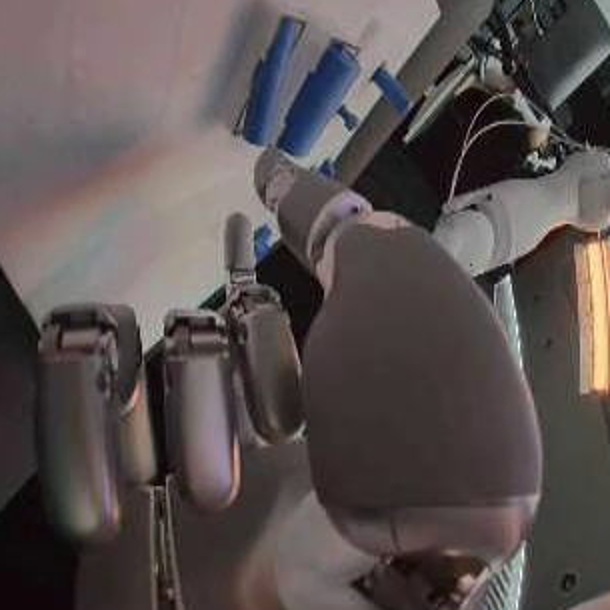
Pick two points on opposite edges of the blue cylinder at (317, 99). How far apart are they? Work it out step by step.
Actual size ≈ 2.2 cm
Edge pixels: (301, 90), (336, 110)
Apparent size = √((336 - 301)² + (110 - 90)²) = 40 px
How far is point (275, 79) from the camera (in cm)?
10.9
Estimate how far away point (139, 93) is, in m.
0.08
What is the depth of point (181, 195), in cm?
14.9
